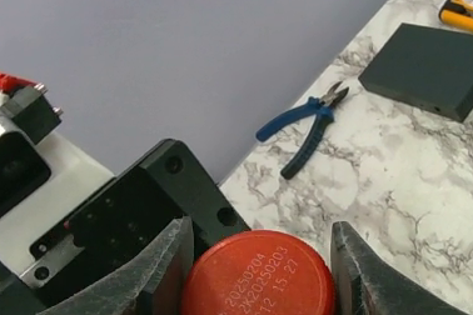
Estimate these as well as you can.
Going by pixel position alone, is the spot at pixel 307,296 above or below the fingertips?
below
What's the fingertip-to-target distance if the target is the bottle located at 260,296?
roughly 0.031 m
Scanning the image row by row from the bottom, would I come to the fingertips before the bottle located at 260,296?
no
